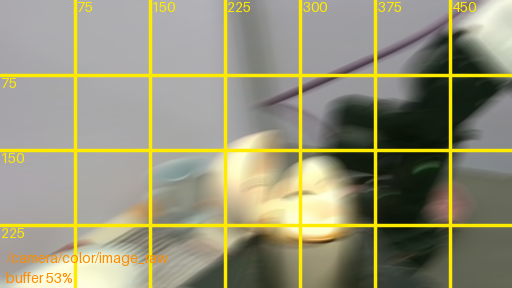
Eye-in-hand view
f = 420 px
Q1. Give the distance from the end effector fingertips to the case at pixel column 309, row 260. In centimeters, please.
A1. 4.2

